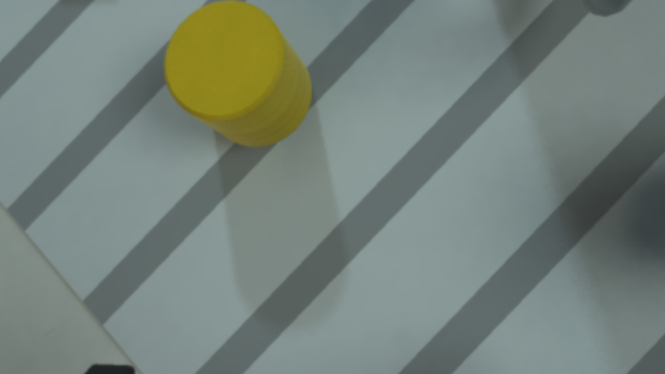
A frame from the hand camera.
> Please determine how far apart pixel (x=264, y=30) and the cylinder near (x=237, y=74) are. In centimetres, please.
1.4 cm
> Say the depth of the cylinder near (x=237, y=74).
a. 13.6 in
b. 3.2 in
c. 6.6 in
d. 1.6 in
c
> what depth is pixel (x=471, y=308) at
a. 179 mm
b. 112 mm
a
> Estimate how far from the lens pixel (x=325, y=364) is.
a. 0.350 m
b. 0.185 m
b
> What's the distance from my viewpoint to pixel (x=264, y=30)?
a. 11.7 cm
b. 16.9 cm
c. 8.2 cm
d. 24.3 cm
b
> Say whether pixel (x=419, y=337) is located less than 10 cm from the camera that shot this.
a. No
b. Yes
a
